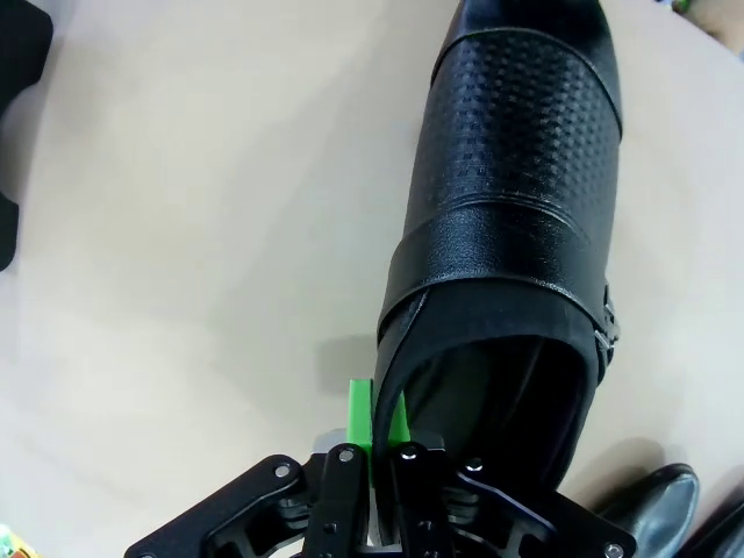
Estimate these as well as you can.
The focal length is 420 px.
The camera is 18.7 cm above the table.
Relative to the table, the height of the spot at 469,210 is 7.5 cm.
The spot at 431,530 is 12.2 cm above the table.
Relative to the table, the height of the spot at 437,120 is 5.2 cm.
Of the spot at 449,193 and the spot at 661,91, the spot at 449,193 is higher.
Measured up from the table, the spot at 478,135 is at 6.4 cm.
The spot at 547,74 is 5.9 cm above the table.
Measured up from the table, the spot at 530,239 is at 8.3 cm.
